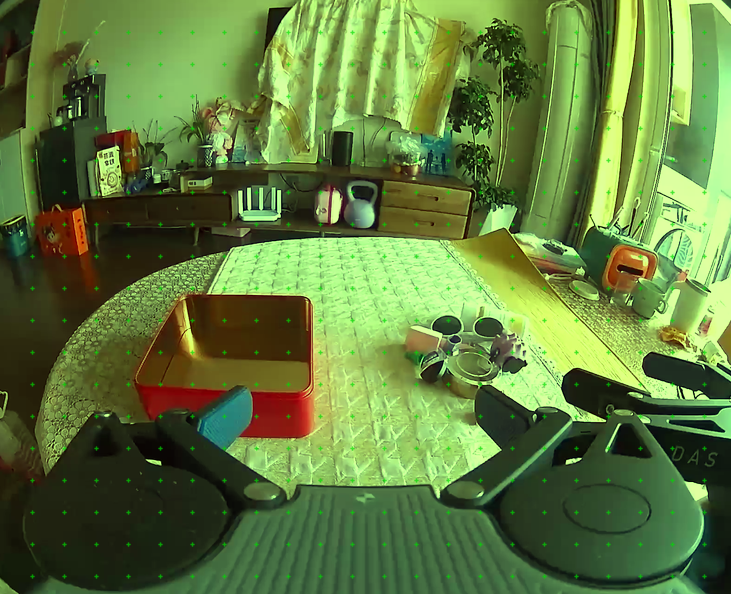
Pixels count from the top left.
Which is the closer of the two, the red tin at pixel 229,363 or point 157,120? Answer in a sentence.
Weighing the red tin at pixel 229,363 against point 157,120 for camera distance, the nearer is the red tin at pixel 229,363.
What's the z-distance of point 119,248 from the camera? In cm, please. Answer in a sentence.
Point 119,248 appears at a camera distance of 182 cm.
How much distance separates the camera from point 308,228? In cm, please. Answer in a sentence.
From the viewpoint of this photo, point 308,228 is 189 cm away.
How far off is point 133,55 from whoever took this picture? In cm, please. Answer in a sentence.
The range from the camera to point 133,55 is 154 cm.
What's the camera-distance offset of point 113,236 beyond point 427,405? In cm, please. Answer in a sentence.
From the camera, point 113,236 is more distant than point 427,405 by 160 cm.
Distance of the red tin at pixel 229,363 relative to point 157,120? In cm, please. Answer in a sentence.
Going straight from point 157,120 to the red tin at pixel 229,363 covers 225 cm.
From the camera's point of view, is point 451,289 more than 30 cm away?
yes
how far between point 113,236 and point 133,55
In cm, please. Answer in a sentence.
Measured point to point, point 113,236 and point 133,55 are 132 cm apart.
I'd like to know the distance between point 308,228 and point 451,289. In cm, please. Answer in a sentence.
Measured in 3D, the distance from point 308,228 to point 451,289 is 138 cm.
